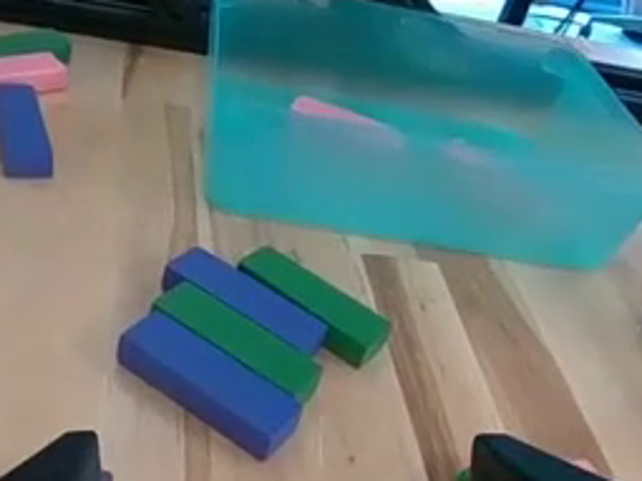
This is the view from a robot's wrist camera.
If this image were projected onto a thin screen and watched from behind the screen, would the green block at pixel column 356, row 328 appear to the right or left of the blue block at pixel column 227, row 396? Left.
If the green block at pixel column 356, row 328 drifted to the left in the image, would it gain clearance from the blue block at pixel column 227, row 396? No.
